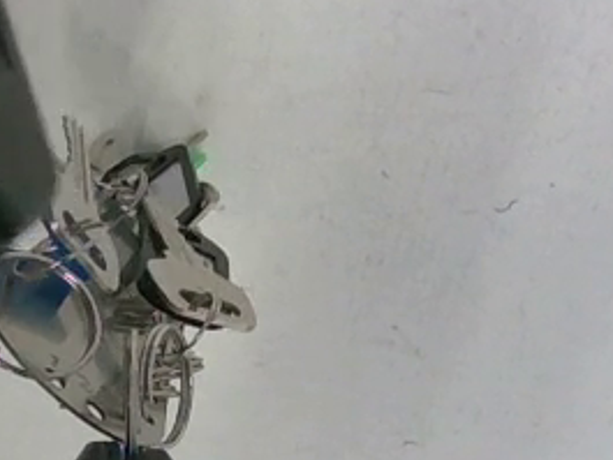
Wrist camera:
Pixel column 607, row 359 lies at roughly 43.0 centimetres from the camera.
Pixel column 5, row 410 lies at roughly 38.7 centimetres from the camera.
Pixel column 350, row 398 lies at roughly 41.5 centimetres from the camera.
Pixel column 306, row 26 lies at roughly 33.8 centimetres from the camera.
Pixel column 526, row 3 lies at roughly 35.0 centimetres from the camera.
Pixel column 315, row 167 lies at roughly 36.3 centimetres from the camera.
